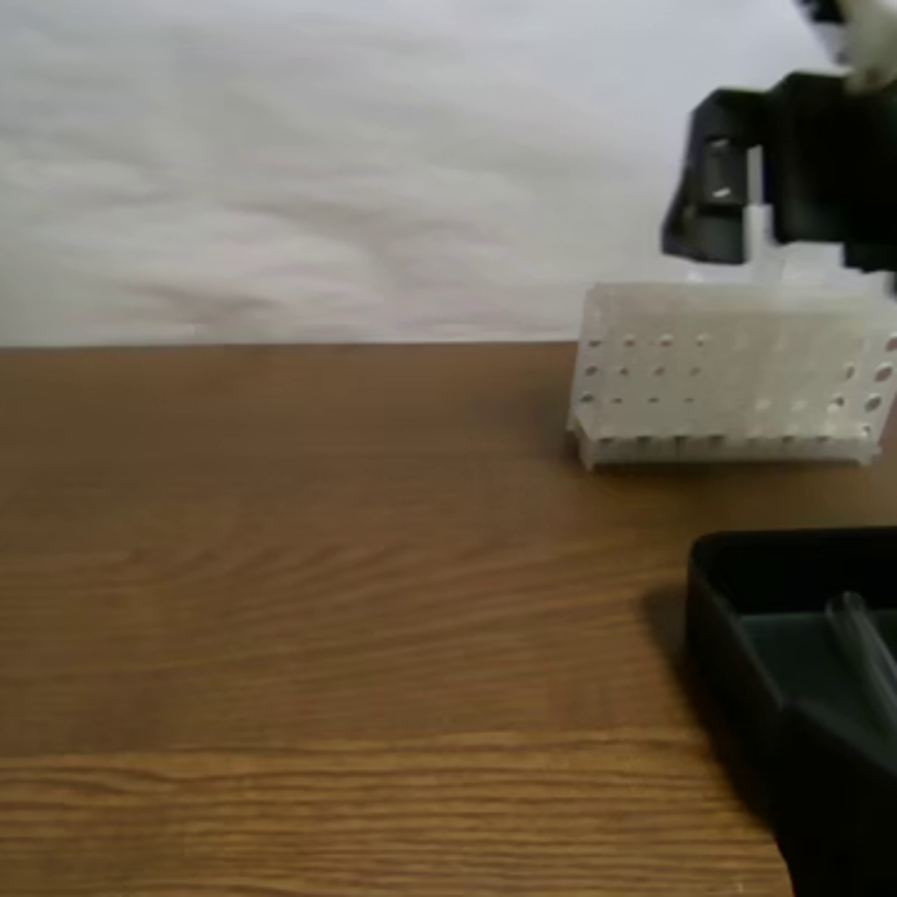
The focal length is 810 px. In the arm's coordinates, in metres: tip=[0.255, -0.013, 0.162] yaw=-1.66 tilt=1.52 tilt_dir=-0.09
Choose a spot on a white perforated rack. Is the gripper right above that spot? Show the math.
White perforated rack: at (728, 374)
Where the gripper would land: below the picture
Error right in the picture ≈ 0.195 m
Error up in the picture ≈ 0.359 m
Picture right, in the arm's axes = (cos(yaw), sin(yaw)) = (cos(-1.66), sin(-1.66)) = (-0.089, -0.996)
Picture up, in the arm's axes = (-sin(yaw), cos(yaw)) = (0.996, -0.089)
Move = error right · picture right + error up · picture up = 0.195 · (-0.089, -0.996) + 0.359 · (0.996, -0.089) = (0.340, -0.226) m
Target = tip + move = (0.255, -0.013) + (0.340, -0.226) = (0.595, -0.239) m
Distance to move = √(0.340² + (-0.226)²) = 0.408 m
Lined up (within 0.02 m)? 0.408 ≥ 0.02, so no
